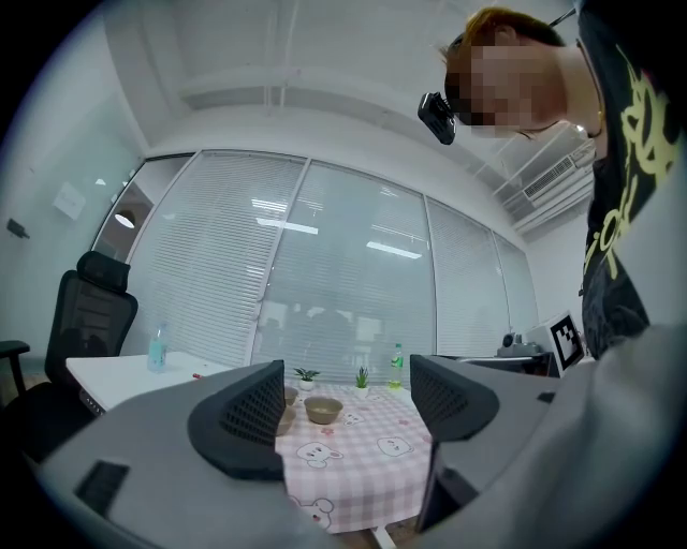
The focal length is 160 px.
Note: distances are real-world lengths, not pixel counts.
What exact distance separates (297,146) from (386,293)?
1437 mm

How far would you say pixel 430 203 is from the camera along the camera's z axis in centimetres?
134.9

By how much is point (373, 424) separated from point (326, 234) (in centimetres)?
95.7

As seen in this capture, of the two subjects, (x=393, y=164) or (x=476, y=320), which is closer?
(x=476, y=320)

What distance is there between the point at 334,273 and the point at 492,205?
257.5 centimetres

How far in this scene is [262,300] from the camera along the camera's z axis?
30.50 inches

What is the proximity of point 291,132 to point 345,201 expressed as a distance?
1010 millimetres

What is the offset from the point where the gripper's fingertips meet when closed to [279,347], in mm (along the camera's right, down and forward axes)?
(-349, 304, 638)

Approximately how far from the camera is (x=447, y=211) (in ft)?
4.53

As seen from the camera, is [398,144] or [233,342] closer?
[233,342]

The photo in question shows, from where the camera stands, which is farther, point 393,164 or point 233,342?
point 393,164

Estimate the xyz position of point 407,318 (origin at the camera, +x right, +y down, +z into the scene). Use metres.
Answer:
(0.375, 0.259, 0.958)

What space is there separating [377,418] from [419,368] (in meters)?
0.53

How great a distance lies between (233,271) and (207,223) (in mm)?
401

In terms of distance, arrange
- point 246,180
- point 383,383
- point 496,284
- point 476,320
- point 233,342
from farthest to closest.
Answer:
point 496,284 → point 476,320 → point 246,180 → point 383,383 → point 233,342

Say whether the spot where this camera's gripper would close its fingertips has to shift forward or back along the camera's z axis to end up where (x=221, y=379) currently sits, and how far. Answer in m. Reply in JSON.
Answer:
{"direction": "back", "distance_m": 0.059}

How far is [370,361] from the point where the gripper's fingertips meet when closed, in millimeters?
847

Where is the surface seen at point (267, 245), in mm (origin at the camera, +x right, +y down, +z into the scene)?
(-456, -188, 870)

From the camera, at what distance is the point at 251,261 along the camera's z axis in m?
0.82

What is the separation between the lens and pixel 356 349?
0.84 metres

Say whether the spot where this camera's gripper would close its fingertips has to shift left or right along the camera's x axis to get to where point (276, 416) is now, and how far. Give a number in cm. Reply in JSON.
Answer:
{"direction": "left", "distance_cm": 4.4}

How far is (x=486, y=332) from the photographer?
108.9cm

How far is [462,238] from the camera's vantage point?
132.1 cm

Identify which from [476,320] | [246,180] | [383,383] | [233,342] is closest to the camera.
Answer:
[233,342]

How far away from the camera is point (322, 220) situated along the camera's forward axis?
3.321 ft

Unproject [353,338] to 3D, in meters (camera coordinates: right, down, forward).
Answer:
(0.036, 0.334, 0.854)

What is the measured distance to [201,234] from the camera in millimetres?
779
